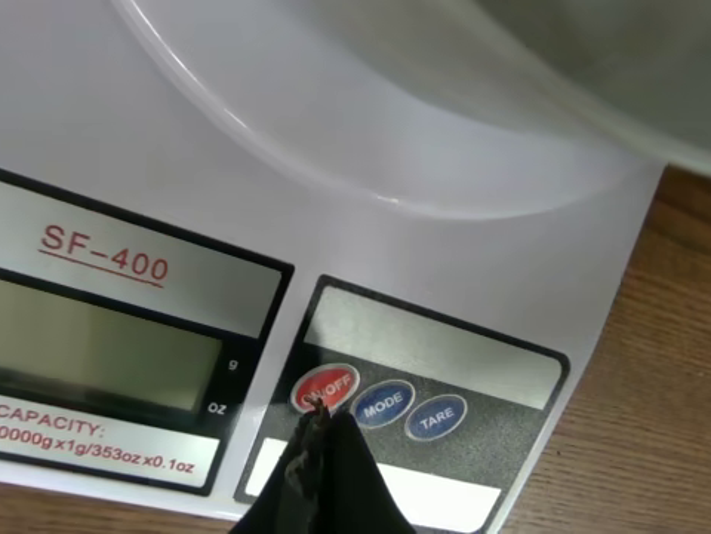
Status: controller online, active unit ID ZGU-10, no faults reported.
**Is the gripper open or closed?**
It looks closed.

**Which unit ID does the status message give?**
The unit ID is ZGU-10.

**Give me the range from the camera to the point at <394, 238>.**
Approximately 4.0 in

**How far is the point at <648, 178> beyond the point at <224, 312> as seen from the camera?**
Approximately 0.9 in

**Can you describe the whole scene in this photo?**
A white SF-400 digital scale with a blank screen and three oval buttons sits on a brown wood-grain surface. A pale, rounded container is partly visible at the top right, above the scale's round platform. The dark tip of a gripper reaches in from the bottom, near the red ON/OFF button.

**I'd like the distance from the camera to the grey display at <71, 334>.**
Approximately 3.5 in

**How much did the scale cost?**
I can't tell the scale's price from the photo.

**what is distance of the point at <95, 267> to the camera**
Approximately 3.5 in

